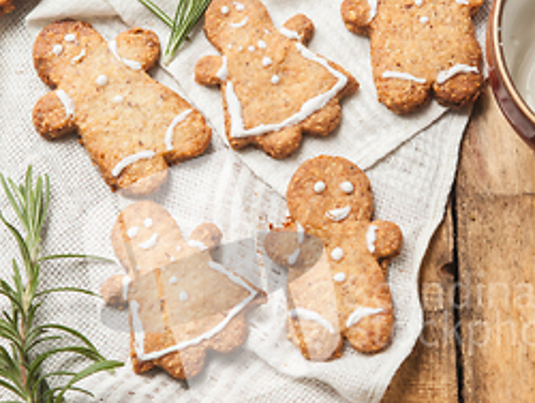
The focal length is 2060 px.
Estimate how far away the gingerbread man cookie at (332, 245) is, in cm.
87.9
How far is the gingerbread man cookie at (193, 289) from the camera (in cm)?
87.7
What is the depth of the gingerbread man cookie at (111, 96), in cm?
88.9
